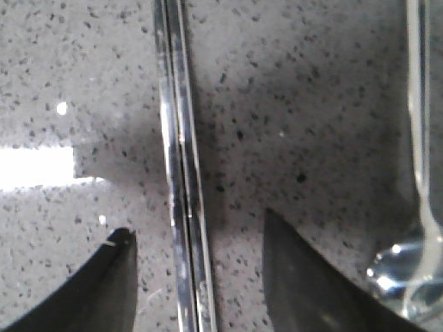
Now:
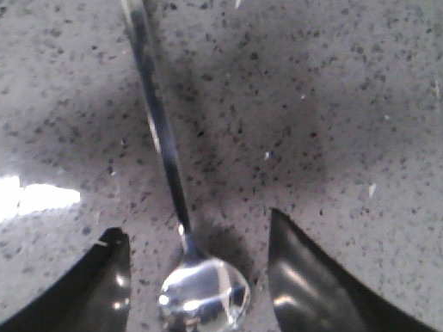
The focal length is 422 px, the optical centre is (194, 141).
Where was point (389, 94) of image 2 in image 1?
out of view
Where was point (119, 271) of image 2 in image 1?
on the gripper
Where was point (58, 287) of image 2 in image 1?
on the gripper
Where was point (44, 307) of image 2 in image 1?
on the gripper
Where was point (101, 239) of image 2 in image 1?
on the gripper
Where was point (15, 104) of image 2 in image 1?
[264, 32]
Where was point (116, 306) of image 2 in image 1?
on the gripper
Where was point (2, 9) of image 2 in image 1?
out of view
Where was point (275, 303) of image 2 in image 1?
on the gripper
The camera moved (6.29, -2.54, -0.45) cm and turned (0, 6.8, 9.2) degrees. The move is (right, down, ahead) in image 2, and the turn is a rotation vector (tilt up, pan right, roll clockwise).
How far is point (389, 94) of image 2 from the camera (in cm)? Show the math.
Same point in image 1: out of view, so can't triangulate
Depth by eye ≈ 16.8 cm
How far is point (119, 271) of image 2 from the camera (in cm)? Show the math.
Same point in image 1: it moves with the camera, so can't triangulate
Depth by eye ≈ 9.3 cm
